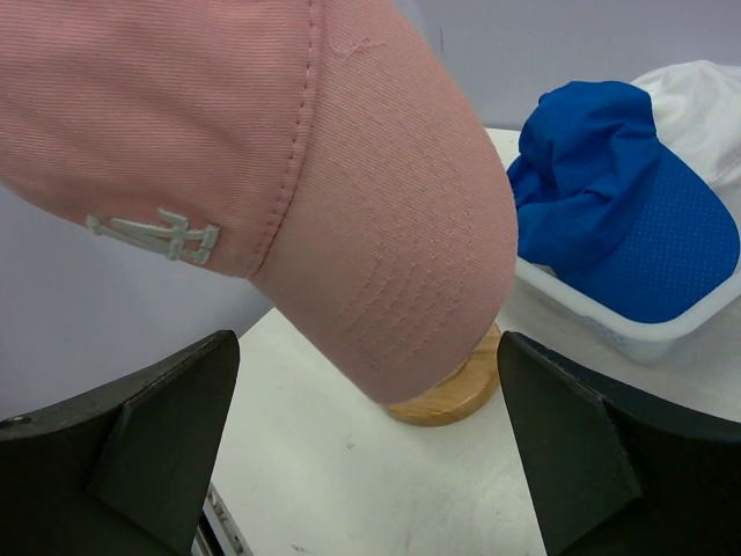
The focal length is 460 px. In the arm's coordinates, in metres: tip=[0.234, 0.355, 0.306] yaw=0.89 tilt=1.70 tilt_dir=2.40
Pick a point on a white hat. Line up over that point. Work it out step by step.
White hat: at (709, 99)
Where the gripper would land: below the picture
Gap right in the picture ≈ 0.262 m
Gap up in the picture ≈ 0.300 m
Picture right, in the arm's axes = (cos(yaw), sin(yaw)) = (cos(0.89), sin(0.89)) = (0.629, 0.777)
Picture up, in the arm's axes = (-sin(yaw), cos(yaw)) = (-0.777, 0.629)
Move = gap right × picture right + gap up × picture up = 0.262 × (0.629, 0.777) + 0.300 × (-0.777, 0.629) = (-0.068, 0.392) m
Target = tip + move = (0.234, 0.355) + (-0.068, 0.392) = (0.166, 0.747) m
Distance to move = √((-0.068)² + 0.392²) = 0.398 m
Lined up to begin with (within 0.02 m)? 0.398 ≥ 0.02, so no
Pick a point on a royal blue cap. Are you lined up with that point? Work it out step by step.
Royal blue cap: at (631, 220)
Where the gripper would land: below the picture
Gap right in the picture ≈ 0.162 m
Gap up in the picture ≈ 0.218 m
Picture right, in the arm's axes = (cos(yaw), sin(yaw)) = (cos(0.89), sin(0.89)) = (0.629, 0.777)
Picture up, in the arm's axes = (-sin(yaw), cos(yaw)) = (-0.777, 0.629)
Move = gap right × picture right + gap up × picture up = 0.162 × (0.629, 0.777) + 0.218 × (-0.777, 0.629) = (-0.067, 0.263) m
Target = tip + move = (0.234, 0.355) + (-0.067, 0.263) = (0.167, 0.618) m
Distance to move = √((-0.067)² + 0.263²) = 0.271 m
Lined up (within 0.02 m)? 0.271 ≥ 0.02, so no
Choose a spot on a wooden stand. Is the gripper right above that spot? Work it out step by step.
Wooden stand: at (459, 396)
Where the gripper would land: below the picture
Gap right in the picture ≈ -0.028 m
Gap up in the picture ≈ 0.159 m
Picture right, in the arm's axes = (cos(yaw), sin(yaw)) = (cos(0.89), sin(0.89)) = (0.629, 0.777)
Picture up, in the arm's axes = (-sin(yaw), cos(yaw)) = (-0.777, 0.629)
Move = gap right × picture right + gap up × picture up = -0.028 × (0.629, 0.777) + 0.159 × (-0.777, 0.629) = (-0.141, 0.078) m
Target = tip + move = (0.234, 0.355) + (-0.141, 0.078) = (0.093, 0.433) m
Distance to move = √((-0.141)² + 0.078²) = 0.161 m
Lined up (within 0.02 m)? 0.161 ≥ 0.02, so no
